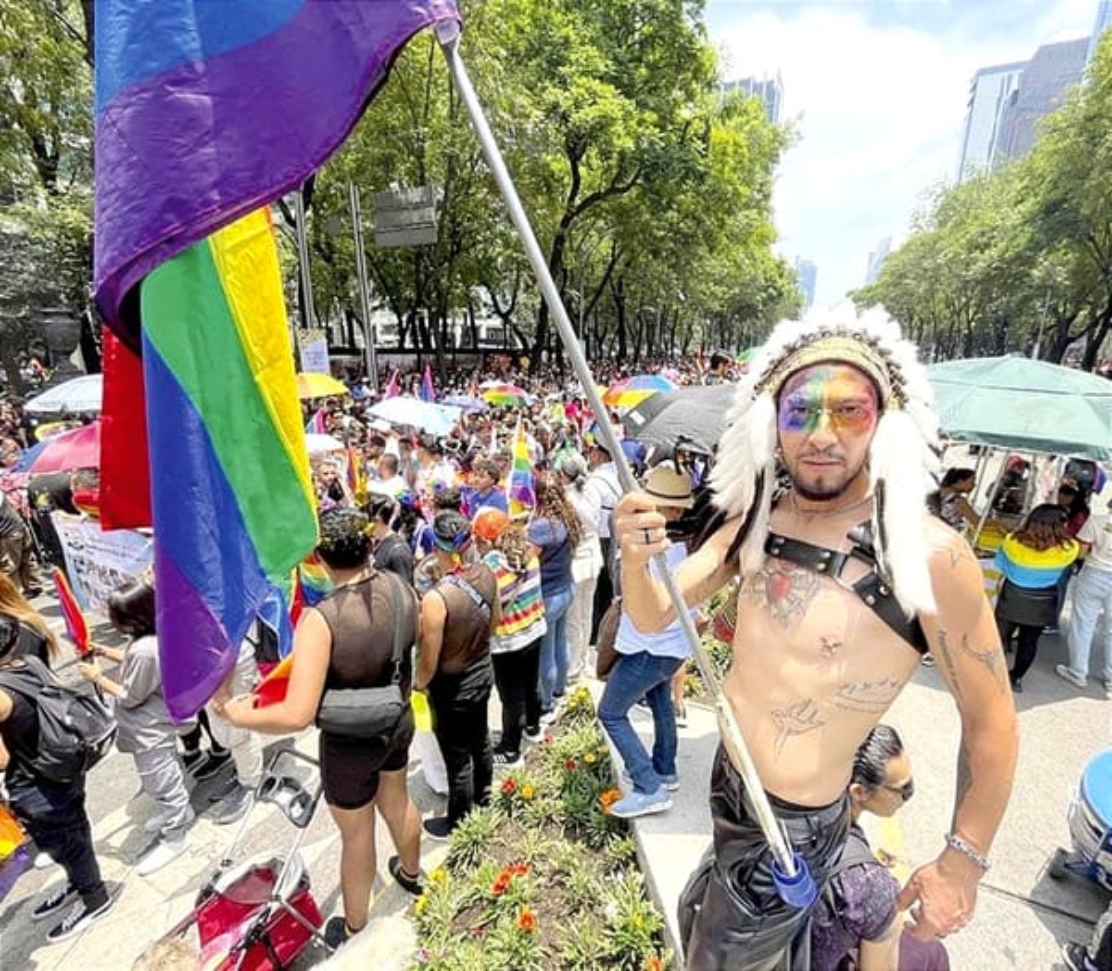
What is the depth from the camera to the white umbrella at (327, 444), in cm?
594.9
